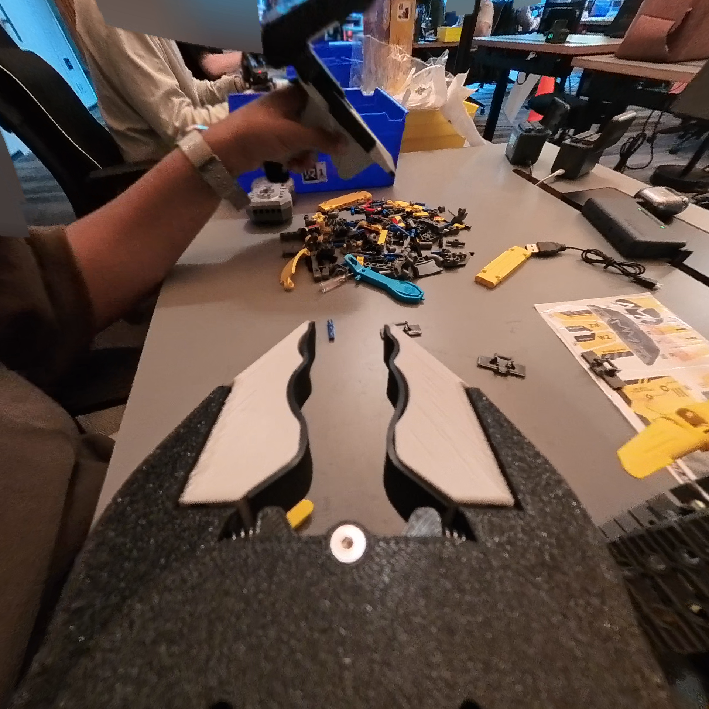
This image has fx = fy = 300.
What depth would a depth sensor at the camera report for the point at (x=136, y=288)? approx. 0.32 meters
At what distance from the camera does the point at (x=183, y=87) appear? approx. 0.84 meters
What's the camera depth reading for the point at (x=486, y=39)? approx. 2.16 meters
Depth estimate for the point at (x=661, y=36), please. approx. 1.30 meters
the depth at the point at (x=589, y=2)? approx. 3.78 meters
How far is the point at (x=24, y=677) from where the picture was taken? approx. 0.13 meters
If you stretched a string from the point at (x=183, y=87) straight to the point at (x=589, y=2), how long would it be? approx. 5.87 meters
